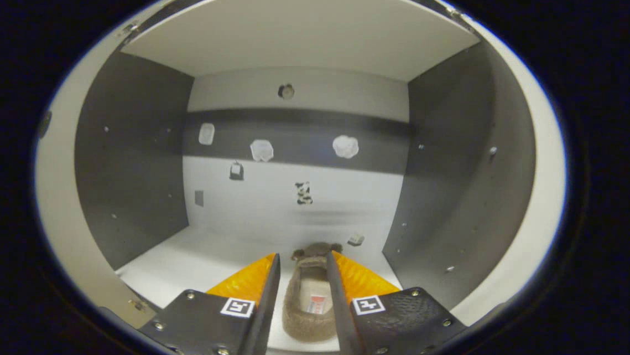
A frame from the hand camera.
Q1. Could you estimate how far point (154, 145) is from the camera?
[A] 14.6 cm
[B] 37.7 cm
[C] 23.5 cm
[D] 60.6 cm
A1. C

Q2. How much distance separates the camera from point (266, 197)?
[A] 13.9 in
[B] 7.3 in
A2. A

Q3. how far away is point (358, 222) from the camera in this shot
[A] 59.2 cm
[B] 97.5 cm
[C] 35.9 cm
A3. C

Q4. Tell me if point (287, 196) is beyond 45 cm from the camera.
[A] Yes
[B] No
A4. B

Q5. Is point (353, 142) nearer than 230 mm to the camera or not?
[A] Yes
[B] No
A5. B

